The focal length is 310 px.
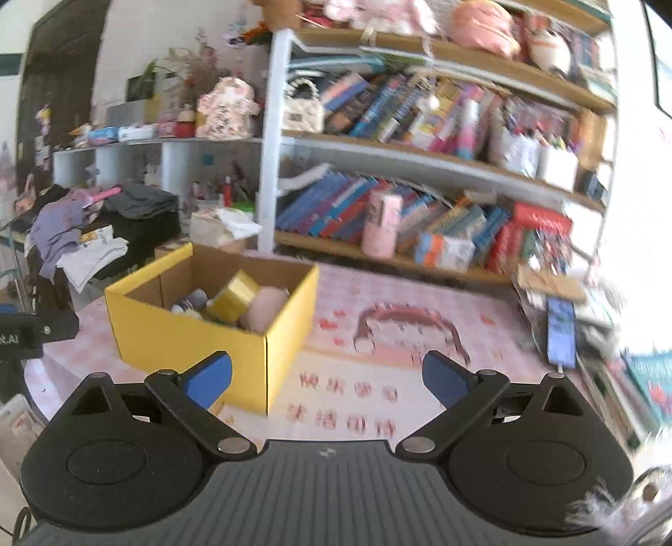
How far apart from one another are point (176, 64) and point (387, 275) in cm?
116.9

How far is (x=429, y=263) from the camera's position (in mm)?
782

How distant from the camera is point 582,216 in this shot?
0.800m

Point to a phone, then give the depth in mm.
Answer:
(561, 334), 485 mm

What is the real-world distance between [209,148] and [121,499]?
4.055 ft

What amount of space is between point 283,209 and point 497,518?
90.6 cm

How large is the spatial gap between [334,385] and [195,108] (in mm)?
909

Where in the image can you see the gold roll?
[235,296]

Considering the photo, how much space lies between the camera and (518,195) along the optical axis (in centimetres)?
85.6

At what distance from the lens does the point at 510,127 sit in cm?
59.5

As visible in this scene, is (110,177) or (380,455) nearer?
(380,455)

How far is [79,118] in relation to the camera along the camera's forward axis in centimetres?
112.8

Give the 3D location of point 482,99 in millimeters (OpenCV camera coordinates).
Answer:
(406, -467, 638)

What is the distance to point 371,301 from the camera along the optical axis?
65.0cm

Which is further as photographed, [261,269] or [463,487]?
[261,269]

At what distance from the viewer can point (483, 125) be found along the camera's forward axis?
26.18 inches

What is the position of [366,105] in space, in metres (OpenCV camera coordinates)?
(0.105, -0.454, 0.722)

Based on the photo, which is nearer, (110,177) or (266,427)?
(266,427)

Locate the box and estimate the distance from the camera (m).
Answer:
(189, 336), 0.316 m

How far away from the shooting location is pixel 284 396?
14.93 inches
